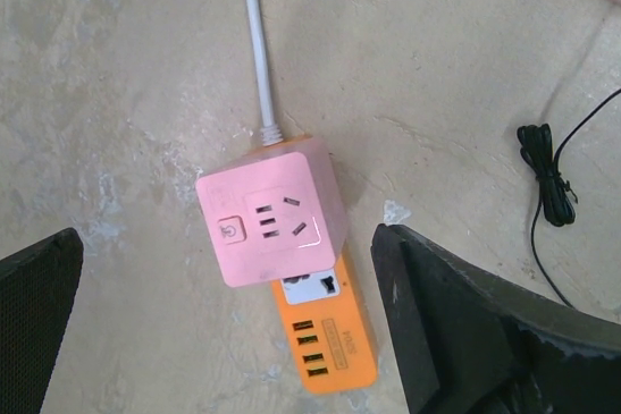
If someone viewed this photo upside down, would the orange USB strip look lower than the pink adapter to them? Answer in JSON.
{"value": "no"}
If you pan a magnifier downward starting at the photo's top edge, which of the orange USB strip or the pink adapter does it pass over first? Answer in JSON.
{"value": "the pink adapter"}
